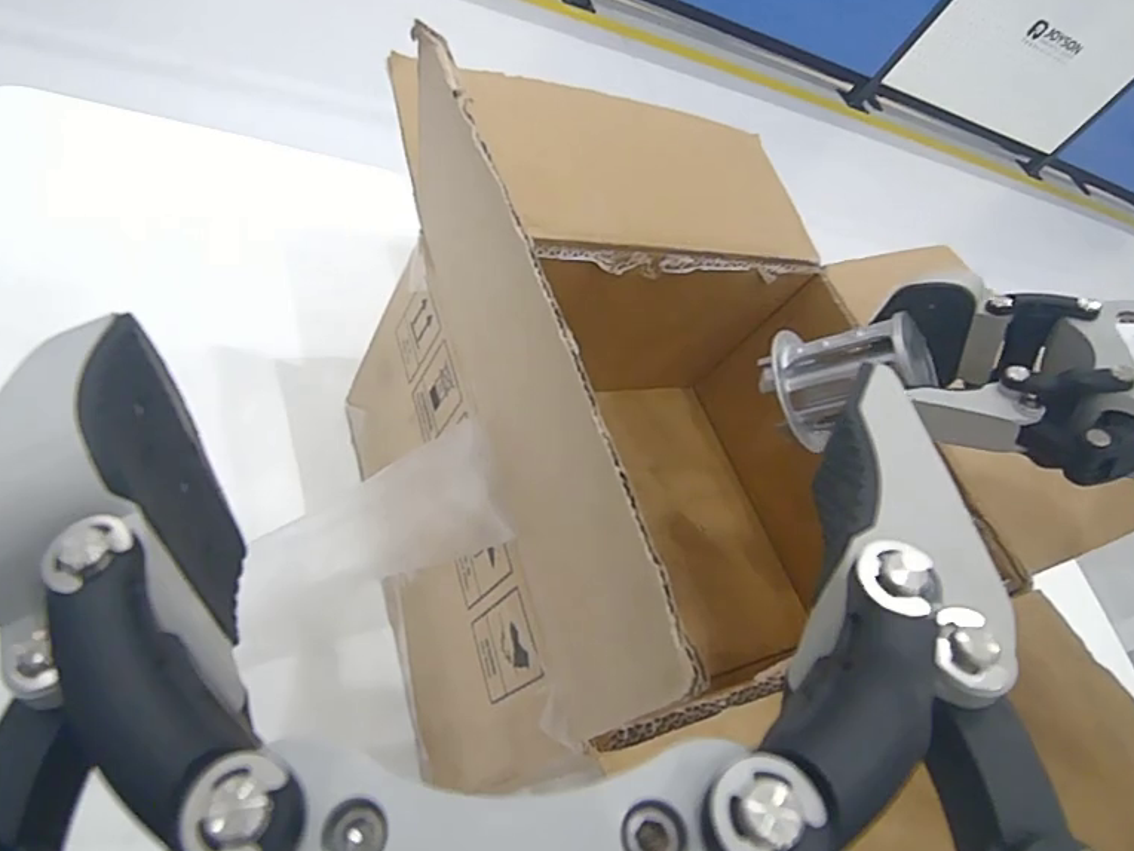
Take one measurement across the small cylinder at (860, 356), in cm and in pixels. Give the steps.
Physical span ≈ 6.1 cm
Edge pixels: (779, 403), (915, 326)
Span in pixels = √((915 − 779)² + (403 − 326)²) = 156 px
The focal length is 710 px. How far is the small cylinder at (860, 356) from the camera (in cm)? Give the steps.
Distance = focal length × physical span / span in pixels = 710 × 6.1 / 156 = 27.8 cm
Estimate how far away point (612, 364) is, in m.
0.522
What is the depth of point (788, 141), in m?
2.521
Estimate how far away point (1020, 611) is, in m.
0.351
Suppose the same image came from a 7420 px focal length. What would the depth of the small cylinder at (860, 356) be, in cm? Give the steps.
Distance = focal length × physical span / span in pixels = 7420 × 6.1 / 156 = 290.1 cm
